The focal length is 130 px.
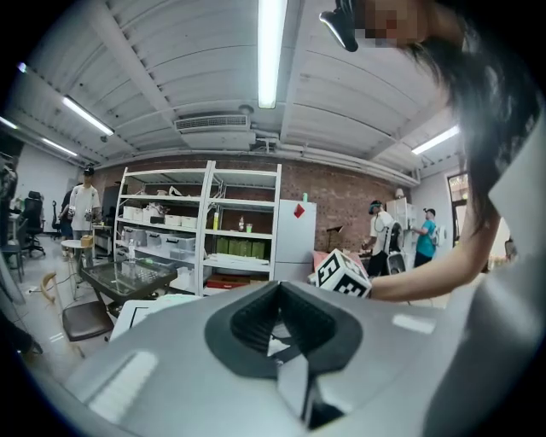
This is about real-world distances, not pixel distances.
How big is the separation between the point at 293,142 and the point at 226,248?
2.379m

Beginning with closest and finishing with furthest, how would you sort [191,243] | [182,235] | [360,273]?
[360,273] < [191,243] < [182,235]

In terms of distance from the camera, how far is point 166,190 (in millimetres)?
2248

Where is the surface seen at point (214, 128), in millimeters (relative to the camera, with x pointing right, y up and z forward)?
(-1018, 1503, 1772)

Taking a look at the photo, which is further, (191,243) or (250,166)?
(250,166)

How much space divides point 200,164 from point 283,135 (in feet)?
5.817

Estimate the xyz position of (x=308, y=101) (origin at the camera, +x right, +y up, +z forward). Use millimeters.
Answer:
(475, 1692, 1458)

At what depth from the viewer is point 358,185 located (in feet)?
8.359

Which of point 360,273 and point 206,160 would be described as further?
point 206,160

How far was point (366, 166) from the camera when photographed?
90.45 inches

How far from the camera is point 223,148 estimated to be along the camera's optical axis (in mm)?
2219

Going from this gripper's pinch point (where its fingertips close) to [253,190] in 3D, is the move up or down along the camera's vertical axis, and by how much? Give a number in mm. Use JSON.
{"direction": "up", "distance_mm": 568}

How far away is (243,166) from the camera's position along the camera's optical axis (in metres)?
2.395

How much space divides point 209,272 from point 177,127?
2.581m

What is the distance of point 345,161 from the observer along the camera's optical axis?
2.239 m

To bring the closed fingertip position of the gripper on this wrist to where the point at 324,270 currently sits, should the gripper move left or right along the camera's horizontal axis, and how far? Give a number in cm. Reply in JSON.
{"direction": "right", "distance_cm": 7.9}

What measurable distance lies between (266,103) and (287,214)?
1415 millimetres

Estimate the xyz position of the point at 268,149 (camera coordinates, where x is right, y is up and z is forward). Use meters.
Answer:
(-0.134, 1.258, 2.188)

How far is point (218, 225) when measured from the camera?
2.148m

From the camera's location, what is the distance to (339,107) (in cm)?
143.8

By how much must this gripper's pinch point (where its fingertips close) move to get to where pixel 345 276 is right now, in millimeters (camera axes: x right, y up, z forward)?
(93, -31, 53)

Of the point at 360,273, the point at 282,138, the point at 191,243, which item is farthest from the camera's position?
the point at 282,138

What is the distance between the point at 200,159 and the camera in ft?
7.713

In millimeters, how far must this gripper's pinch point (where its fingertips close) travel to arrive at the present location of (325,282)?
115

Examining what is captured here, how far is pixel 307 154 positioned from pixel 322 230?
1.481 meters

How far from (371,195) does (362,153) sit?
3.218 ft

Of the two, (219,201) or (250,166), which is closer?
(219,201)
